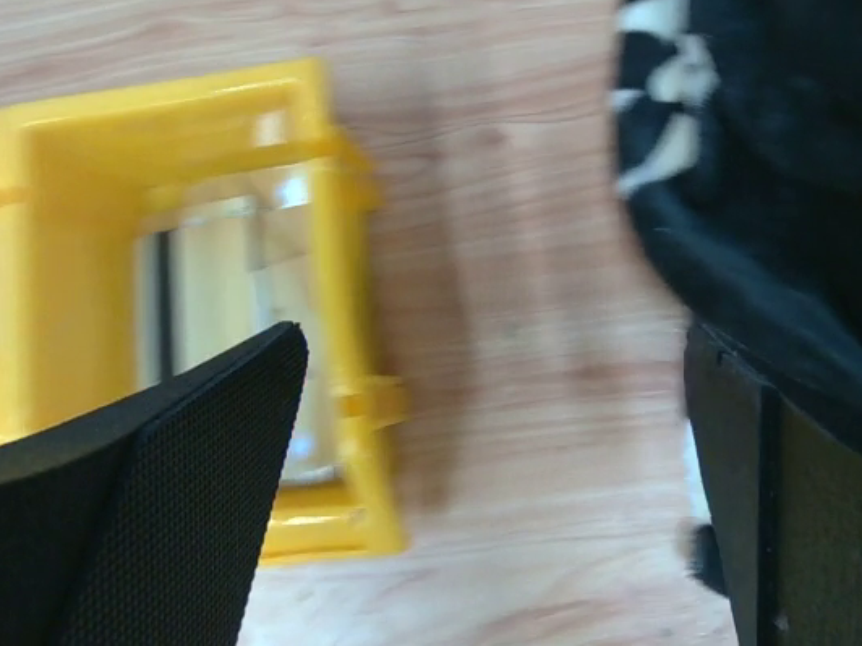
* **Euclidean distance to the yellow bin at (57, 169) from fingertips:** 20.4 centimetres
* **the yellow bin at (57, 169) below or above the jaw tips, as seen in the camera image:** above
